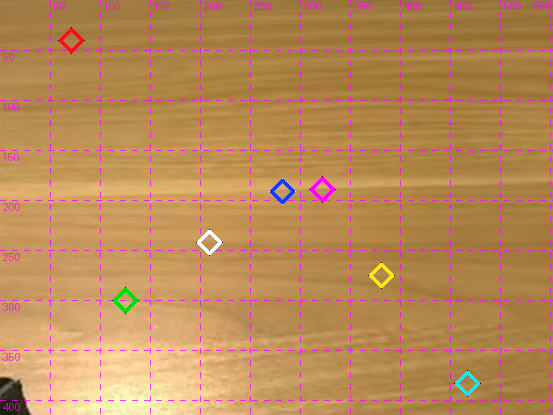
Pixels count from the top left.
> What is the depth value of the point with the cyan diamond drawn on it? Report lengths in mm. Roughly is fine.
235 mm
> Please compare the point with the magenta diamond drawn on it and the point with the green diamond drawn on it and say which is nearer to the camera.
the point with the green diamond drawn on it
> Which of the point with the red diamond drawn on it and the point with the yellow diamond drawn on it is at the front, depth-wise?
the point with the yellow diamond drawn on it
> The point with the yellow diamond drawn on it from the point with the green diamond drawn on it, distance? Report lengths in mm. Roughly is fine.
101 mm
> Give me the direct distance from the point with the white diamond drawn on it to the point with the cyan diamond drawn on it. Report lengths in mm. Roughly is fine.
119 mm
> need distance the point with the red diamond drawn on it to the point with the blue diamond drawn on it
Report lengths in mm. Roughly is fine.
183 mm
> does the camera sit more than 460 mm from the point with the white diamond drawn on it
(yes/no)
no
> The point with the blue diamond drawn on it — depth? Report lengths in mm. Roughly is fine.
310 mm
